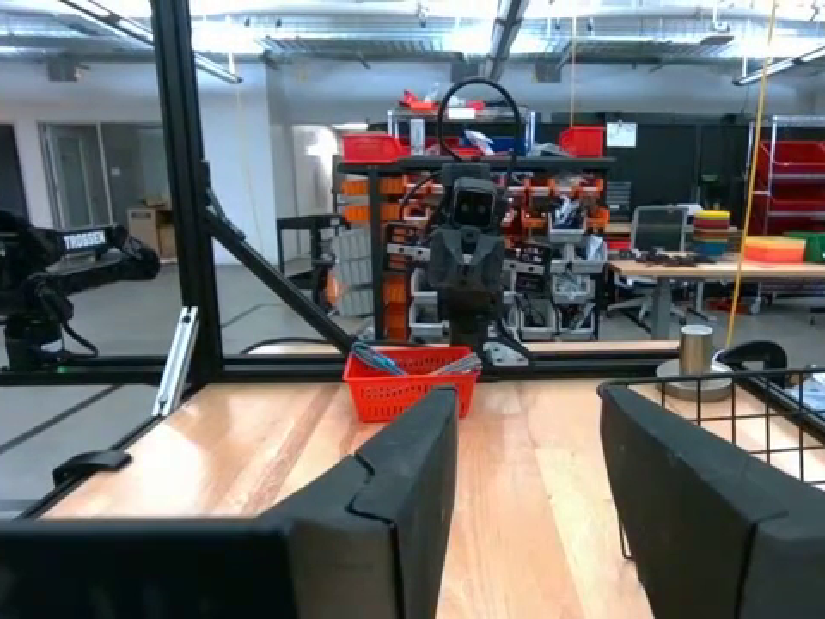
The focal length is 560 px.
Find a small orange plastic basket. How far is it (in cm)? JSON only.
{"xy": [382, 392], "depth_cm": 61.2}
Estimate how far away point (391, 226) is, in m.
2.604
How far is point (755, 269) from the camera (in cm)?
244.0
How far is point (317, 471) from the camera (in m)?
0.521
